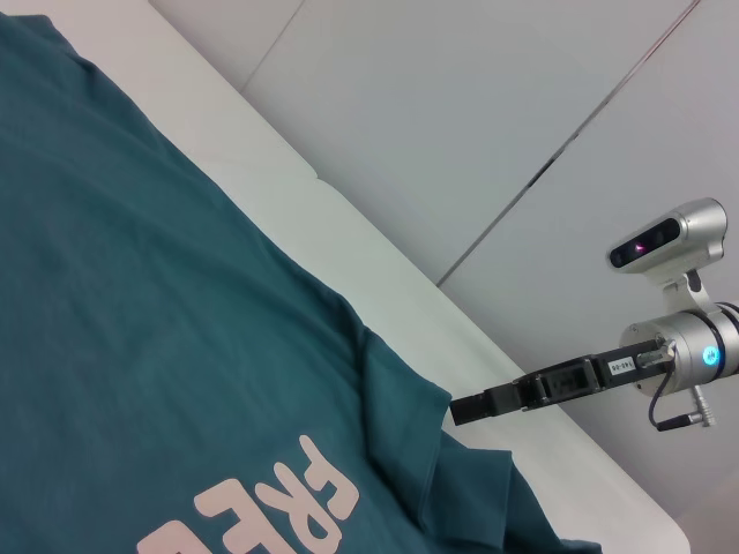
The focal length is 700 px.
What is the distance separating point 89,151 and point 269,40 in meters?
0.521

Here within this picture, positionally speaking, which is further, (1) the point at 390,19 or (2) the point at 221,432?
(1) the point at 390,19

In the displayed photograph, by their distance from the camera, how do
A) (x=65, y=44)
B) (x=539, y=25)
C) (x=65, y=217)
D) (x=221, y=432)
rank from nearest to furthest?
(x=221, y=432) < (x=65, y=217) < (x=65, y=44) < (x=539, y=25)

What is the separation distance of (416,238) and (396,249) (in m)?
0.063

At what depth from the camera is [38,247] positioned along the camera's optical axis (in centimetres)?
37.2

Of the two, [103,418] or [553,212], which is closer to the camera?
[103,418]

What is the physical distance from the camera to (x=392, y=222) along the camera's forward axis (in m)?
0.923

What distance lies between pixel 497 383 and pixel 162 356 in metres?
0.430

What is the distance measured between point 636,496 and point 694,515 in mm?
135

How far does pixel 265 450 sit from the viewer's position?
36.5 cm

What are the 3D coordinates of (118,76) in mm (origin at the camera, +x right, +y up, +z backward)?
(-230, 195, -670)

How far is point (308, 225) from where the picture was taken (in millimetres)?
711

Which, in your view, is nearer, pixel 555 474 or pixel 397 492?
pixel 397 492

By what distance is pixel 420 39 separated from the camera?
0.881 meters

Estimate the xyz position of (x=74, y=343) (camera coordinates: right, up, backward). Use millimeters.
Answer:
(-135, -29, -332)

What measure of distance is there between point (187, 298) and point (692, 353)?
35.8 cm

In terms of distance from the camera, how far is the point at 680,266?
563mm

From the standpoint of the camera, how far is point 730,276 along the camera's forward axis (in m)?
0.790

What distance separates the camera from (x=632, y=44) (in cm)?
79.6

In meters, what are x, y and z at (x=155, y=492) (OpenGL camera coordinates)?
(-0.086, -0.087, -0.294)

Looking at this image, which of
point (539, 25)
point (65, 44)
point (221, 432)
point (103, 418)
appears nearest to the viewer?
point (103, 418)

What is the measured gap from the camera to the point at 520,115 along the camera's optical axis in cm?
85.1

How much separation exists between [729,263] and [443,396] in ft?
1.552
